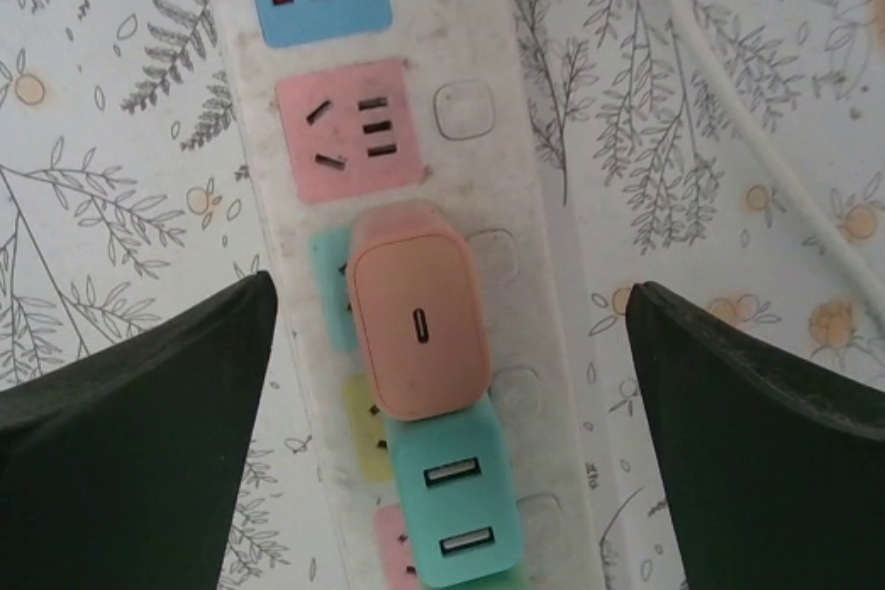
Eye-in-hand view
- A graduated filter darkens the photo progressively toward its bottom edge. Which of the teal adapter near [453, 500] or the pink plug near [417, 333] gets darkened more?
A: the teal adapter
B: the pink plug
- A
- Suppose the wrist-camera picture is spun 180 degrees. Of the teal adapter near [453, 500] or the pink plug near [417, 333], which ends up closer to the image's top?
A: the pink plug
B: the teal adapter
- B
